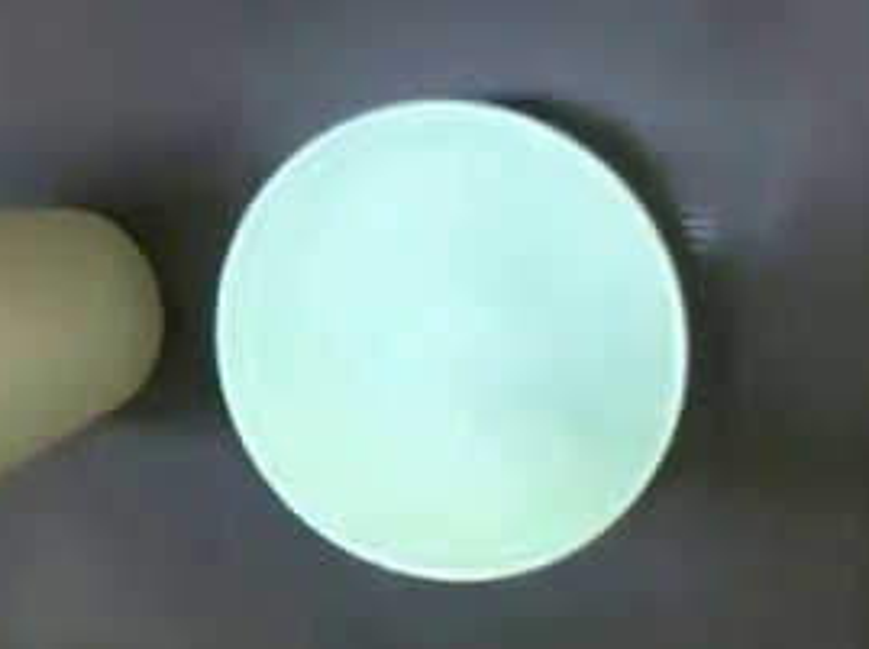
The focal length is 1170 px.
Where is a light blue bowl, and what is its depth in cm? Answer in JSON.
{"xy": [450, 305], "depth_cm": 31.3}
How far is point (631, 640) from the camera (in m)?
0.330
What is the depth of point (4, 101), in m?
0.359
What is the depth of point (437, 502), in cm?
30.9
